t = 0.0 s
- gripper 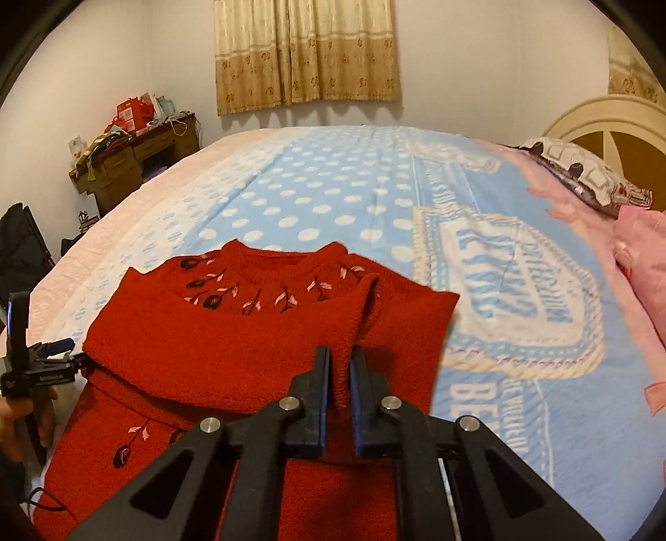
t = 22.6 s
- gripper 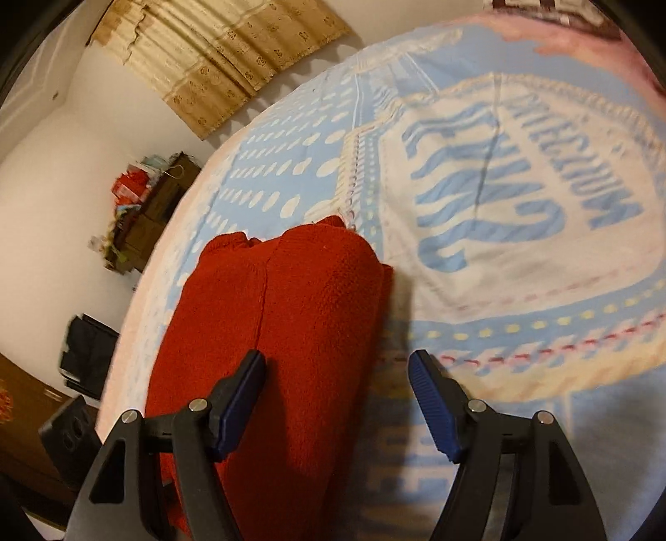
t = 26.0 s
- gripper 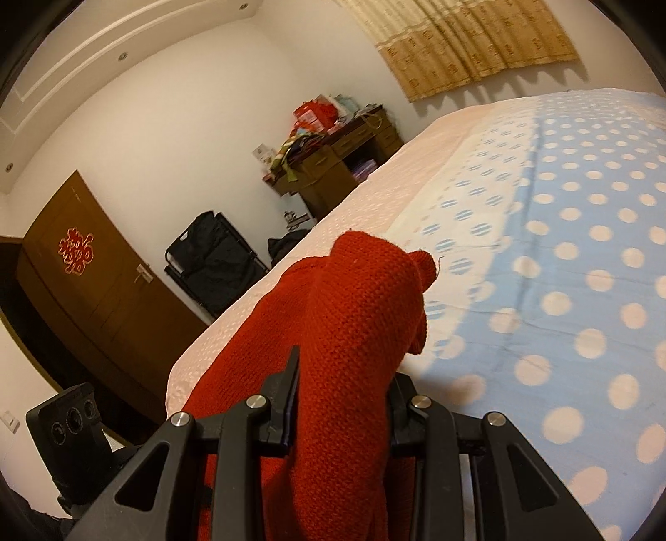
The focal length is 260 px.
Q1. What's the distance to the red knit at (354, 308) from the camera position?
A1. Somewhere near 3.1 inches.

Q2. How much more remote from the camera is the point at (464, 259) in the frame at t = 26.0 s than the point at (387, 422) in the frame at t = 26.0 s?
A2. The point at (464, 259) in the frame at t = 26.0 s sits 8.4 inches further back.

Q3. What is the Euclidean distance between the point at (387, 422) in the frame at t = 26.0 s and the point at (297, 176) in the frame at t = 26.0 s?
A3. About 71.8 inches.

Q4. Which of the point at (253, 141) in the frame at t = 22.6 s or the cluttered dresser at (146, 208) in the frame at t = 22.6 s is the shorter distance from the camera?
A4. The point at (253, 141) in the frame at t = 22.6 s, it seems.

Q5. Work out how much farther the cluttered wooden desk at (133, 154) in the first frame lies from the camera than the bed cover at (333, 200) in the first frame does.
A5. Looks like 32.3 inches.

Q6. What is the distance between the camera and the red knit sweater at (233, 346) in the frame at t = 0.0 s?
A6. About 7.9 inches.

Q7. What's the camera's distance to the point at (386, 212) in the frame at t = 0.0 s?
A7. About 15.5 inches from the camera.

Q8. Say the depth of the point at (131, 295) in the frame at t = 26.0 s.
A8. Maybe 55.2 inches.

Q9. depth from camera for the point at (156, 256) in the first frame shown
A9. Looks like 14.2 inches.

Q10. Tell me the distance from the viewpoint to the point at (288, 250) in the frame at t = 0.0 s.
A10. Around 13.3 inches.

